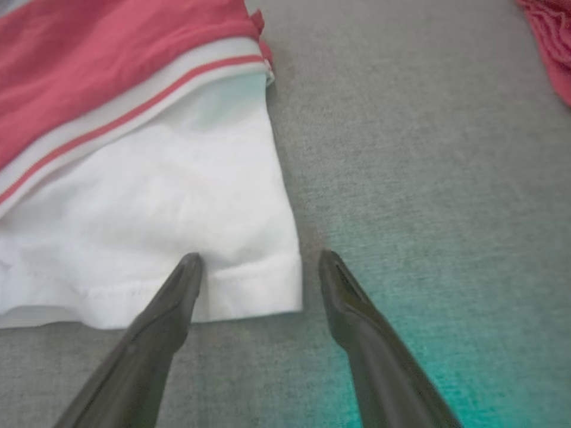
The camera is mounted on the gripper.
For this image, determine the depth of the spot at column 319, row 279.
9.9 centimeters
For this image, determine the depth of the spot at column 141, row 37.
13.3 centimeters
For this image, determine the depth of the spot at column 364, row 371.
7.0 centimeters
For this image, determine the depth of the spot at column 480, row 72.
15.6 centimeters
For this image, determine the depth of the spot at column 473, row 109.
14.0 centimeters
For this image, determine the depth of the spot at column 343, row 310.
8.0 centimeters
